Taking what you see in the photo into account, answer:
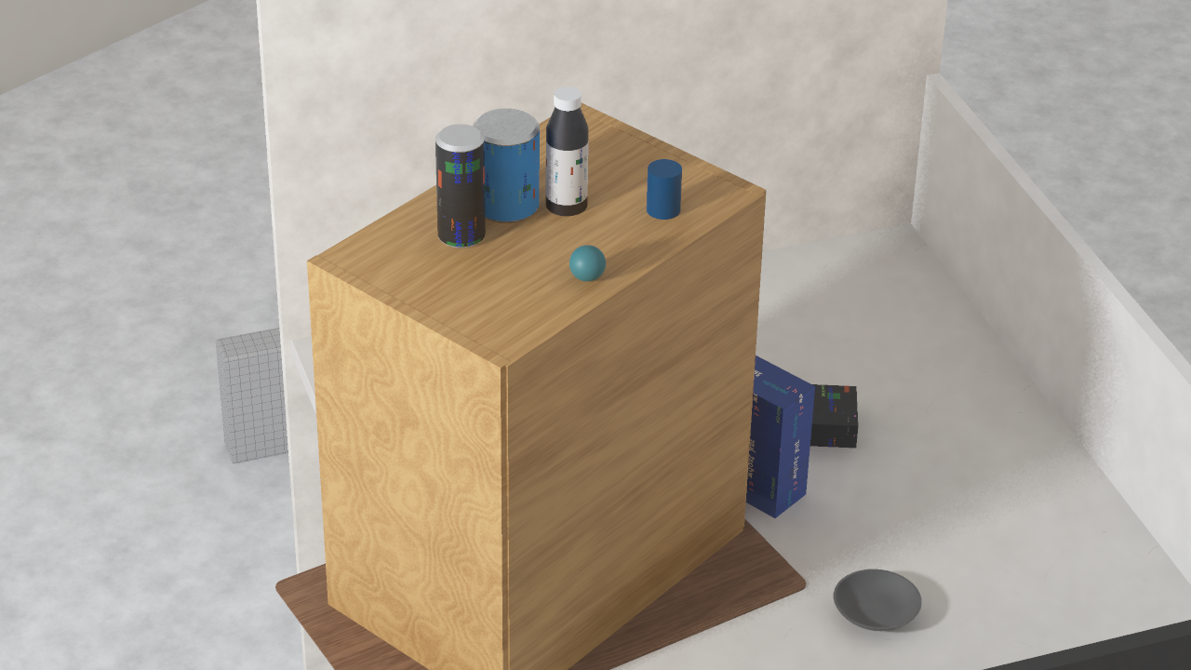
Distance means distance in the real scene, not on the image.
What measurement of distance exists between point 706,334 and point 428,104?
635mm

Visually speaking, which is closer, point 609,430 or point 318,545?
point 609,430

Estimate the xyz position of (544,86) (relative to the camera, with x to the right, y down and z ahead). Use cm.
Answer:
(-6.8, -33.3, 349.2)

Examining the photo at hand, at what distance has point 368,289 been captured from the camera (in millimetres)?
2821

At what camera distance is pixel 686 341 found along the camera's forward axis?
2.983 meters

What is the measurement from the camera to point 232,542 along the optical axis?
14.658 ft

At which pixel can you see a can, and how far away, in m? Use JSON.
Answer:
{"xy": [510, 164], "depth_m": 2.877}

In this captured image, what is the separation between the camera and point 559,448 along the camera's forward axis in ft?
9.401

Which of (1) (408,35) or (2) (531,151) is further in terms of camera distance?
(1) (408,35)

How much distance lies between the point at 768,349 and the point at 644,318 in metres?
0.731

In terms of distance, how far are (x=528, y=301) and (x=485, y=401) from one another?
0.409 feet

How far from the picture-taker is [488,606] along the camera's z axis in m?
2.935

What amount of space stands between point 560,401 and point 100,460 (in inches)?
78.91

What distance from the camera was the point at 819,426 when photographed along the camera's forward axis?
11.185ft

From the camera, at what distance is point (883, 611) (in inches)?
124.85

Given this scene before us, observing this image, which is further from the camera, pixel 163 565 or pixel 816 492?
pixel 163 565

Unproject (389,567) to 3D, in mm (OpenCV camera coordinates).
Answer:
(-240, 270, 3037)

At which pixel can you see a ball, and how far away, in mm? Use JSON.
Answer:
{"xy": [587, 263], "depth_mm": 2814}

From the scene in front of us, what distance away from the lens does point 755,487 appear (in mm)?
3310
